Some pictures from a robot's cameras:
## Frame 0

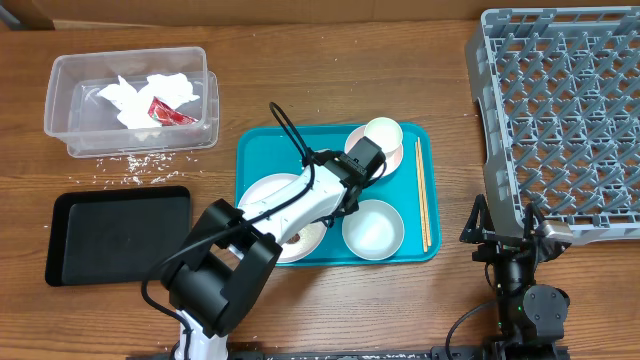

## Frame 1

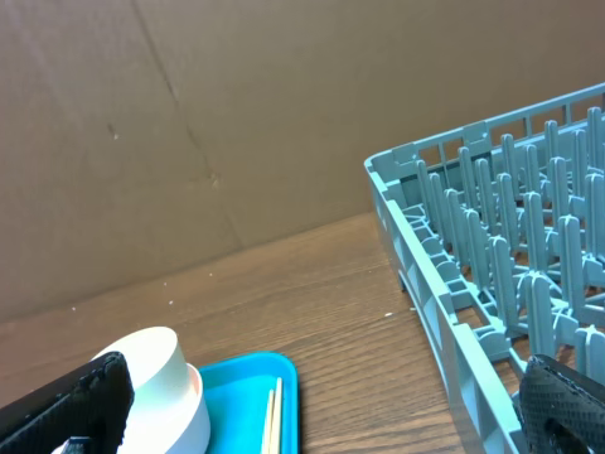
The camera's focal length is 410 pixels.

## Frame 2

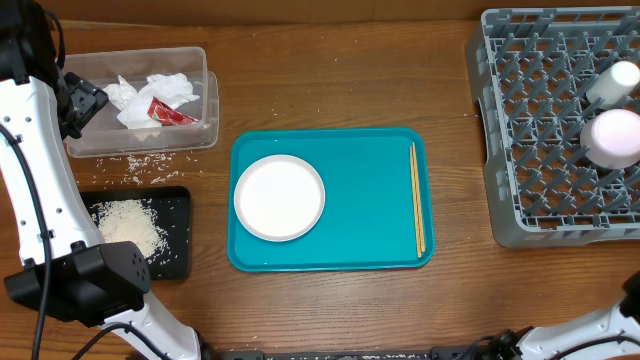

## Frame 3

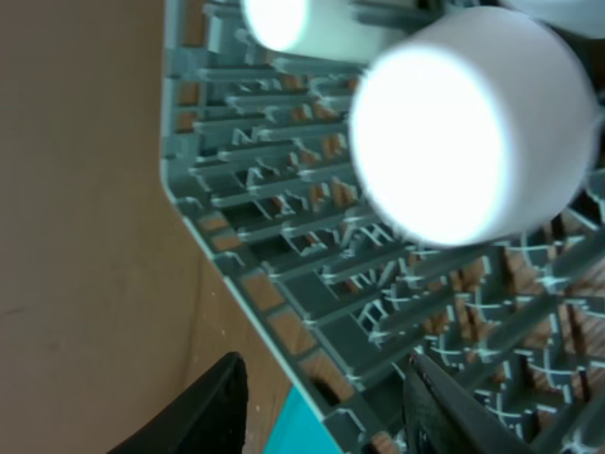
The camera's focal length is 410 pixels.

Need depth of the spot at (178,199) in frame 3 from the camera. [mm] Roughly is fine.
474 millimeters.
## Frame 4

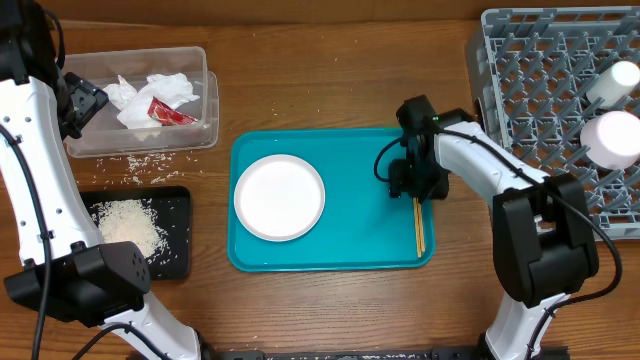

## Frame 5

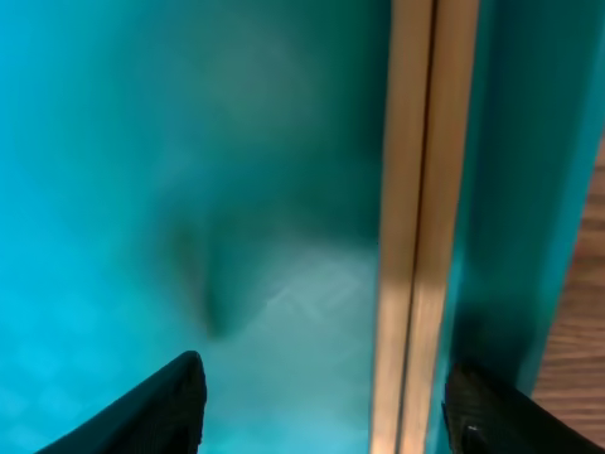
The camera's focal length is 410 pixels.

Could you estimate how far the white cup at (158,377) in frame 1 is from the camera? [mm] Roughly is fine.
292 millimeters.
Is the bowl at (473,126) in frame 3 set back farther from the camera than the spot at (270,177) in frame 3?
No.
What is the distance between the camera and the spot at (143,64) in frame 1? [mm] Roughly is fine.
547 millimeters.
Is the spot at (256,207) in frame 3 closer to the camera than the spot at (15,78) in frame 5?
No.
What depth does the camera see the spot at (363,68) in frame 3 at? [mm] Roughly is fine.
313 millimeters.
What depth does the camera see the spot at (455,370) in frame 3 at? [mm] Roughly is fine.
315 millimeters.
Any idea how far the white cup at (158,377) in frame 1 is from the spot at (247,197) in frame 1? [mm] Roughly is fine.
367 millimeters.
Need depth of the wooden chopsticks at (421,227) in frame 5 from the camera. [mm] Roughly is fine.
80 millimeters.
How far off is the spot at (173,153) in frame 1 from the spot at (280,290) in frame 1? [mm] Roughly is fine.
257 millimeters.
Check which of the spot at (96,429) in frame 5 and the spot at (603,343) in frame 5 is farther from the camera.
The spot at (603,343) in frame 5.
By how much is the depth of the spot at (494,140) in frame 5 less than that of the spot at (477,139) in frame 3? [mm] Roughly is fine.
85 millimeters.
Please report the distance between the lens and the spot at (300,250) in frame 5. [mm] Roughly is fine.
88 millimeters.
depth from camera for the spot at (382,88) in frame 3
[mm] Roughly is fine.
191 millimeters.
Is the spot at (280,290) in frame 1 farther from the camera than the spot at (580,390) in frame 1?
Yes.
